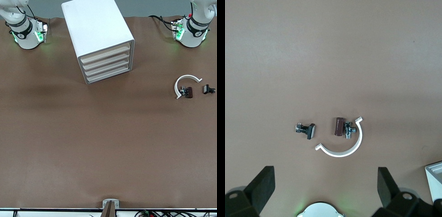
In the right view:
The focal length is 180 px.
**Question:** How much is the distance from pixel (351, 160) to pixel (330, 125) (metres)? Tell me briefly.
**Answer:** About 0.157 m, straight-line.

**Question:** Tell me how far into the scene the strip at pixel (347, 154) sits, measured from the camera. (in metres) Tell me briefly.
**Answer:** About 0.626 m.

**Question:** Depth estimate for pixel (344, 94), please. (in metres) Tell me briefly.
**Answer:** I'd say 0.603 m.

